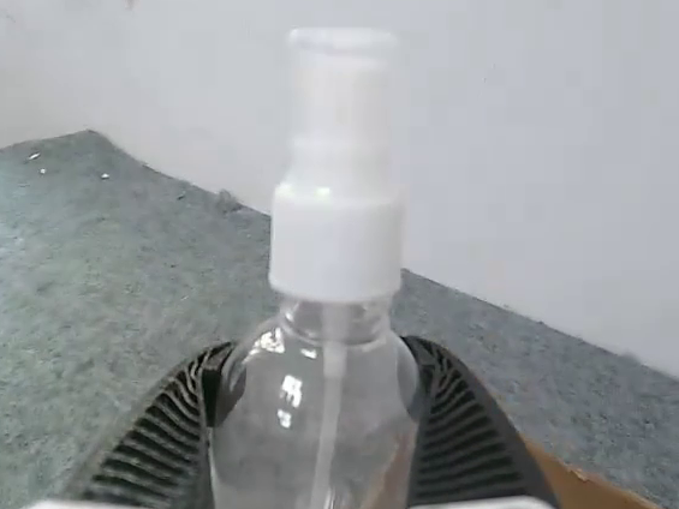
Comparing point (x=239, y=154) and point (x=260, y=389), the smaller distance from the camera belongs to point (x=260, y=389).
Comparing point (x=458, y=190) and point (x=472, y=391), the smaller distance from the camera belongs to point (x=472, y=391).
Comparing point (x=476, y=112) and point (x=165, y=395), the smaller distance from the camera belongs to point (x=165, y=395).
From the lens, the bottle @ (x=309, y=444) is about 10.3 cm away.
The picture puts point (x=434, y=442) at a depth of 9.3 cm.
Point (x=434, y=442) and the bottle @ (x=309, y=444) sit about 2.4 cm from each other.
